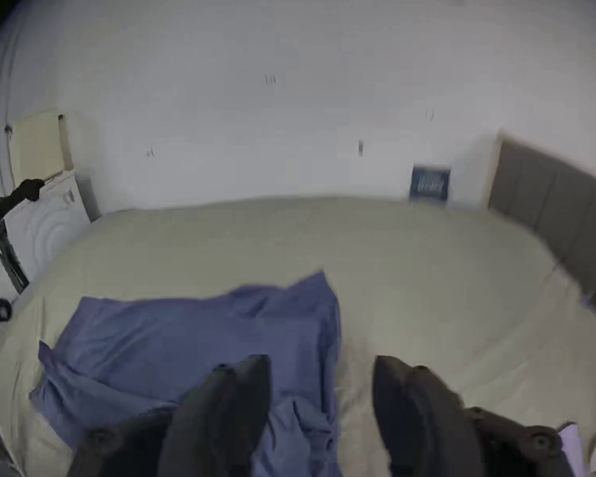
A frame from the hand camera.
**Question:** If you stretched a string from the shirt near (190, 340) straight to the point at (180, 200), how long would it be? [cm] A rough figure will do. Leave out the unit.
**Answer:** 88

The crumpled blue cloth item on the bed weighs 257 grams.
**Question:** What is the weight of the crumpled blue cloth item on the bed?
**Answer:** 257 grams

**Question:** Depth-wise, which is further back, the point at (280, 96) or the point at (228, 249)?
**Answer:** point at (280, 96)

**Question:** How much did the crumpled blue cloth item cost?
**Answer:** Can't tell from the photo

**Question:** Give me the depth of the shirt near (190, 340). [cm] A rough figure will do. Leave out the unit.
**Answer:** 33

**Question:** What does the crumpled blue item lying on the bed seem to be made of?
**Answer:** Cloth

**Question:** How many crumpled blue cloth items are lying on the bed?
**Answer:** There is one crumpled blue cloth item on the bed.

